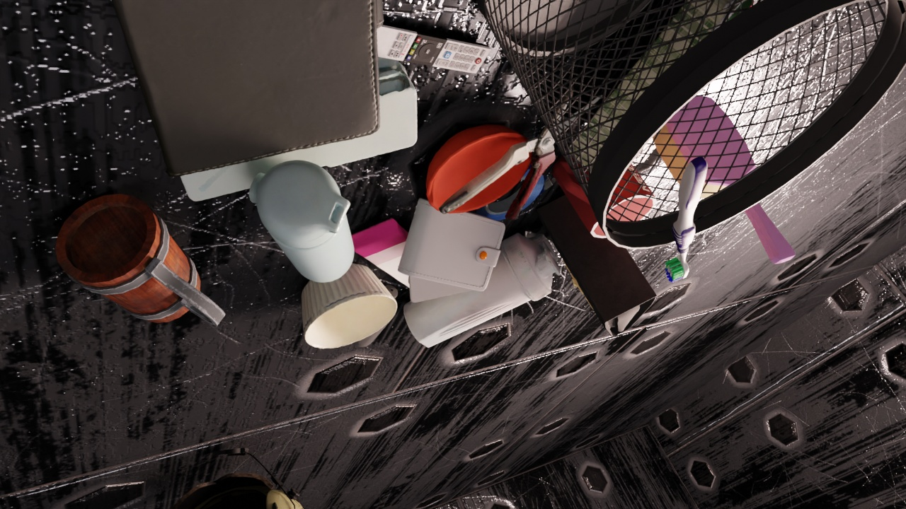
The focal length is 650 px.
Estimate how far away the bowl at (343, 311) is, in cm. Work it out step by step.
Edges: (303, 335), (395, 298)
Physical size across the view ≈ 11.9 cm
Size in the image = sqrt((395 - 303)^2 + (335 - 298)^2) = 99 px
Depth = focal length * physical size / size in the image = 650 * 11.9 / 99 = 78.1 cm
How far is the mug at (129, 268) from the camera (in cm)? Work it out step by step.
Edges: (83, 204), (215, 325)
Physical size across the view ≈ 15.4 cm
Size in the image = sqrt((215 - 83)^2 + (325 - 204)^2) = 179 px
Depth = focal length * physical size / size in the image = 650 * 15.4 / 179 = 55.9 cm
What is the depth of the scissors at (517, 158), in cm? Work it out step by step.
Edges: (436, 207), (575, 178)
Physical size across the view ≈ 14.7 cm
Size in the image = sqrt((575 - 436)^2 + (207 - 178)^2) = 142 px
Depth = focal length * physical size / size in the image = 650 * 14.7 / 142 = 67.3 cm
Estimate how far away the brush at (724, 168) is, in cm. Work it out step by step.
Edges: (672, 115), (790, 260)
Physical size across the view ≈ 21.7 cm
Size in the image = sqrt((790 - 672)^2 + (260 - 115)^2) = 187 px
Depth = focal length * physical size / size in the image = 650 * 21.7 / 187 = 75.4 cm
